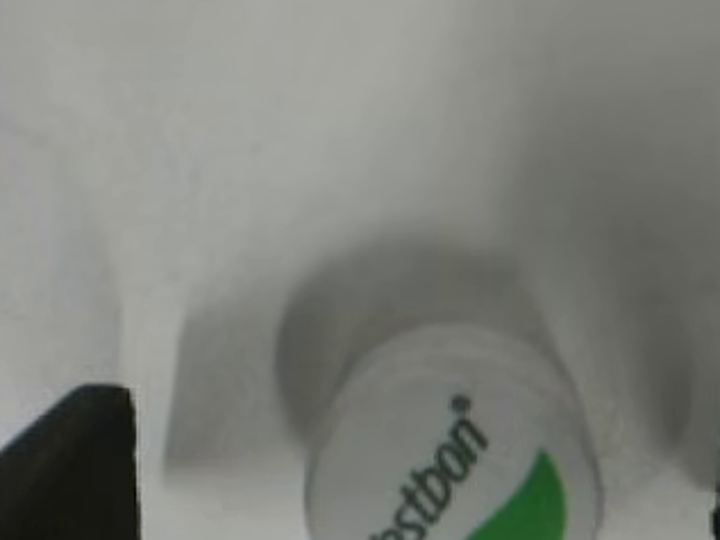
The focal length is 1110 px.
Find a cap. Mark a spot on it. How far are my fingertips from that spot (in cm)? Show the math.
Where the fingertips would meet: at (432, 466), depth ≈ 12.1 cm
Cap: at (453, 500), depth ≈ 10.7 cm
Forward = object depth - fingertip depth = 10.7 - 12.1 = -1.4 cm
Right of the fingertips ≈ 0.2 cm
Down from the fingertips ≈ 0.0 cm
Total distance = sqrt(forward^2 + right^2 + down^2) = sqrt((-1.4)^2 + 0.2^2 + 0.0^2) = 1.4 cm
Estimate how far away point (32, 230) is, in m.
0.121
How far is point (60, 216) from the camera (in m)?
0.120
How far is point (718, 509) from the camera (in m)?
0.121
